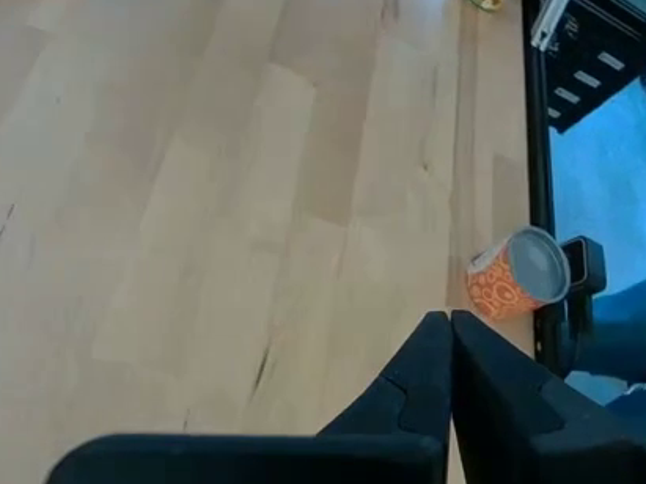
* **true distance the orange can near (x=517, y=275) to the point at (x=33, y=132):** 0.348 m
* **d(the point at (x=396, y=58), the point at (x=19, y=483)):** 0.440 m
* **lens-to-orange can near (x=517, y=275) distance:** 0.380 m
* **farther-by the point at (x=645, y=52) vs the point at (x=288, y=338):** 0.337 m
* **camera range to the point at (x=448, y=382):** 0.072 m
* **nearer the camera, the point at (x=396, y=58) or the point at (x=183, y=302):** the point at (x=183, y=302)
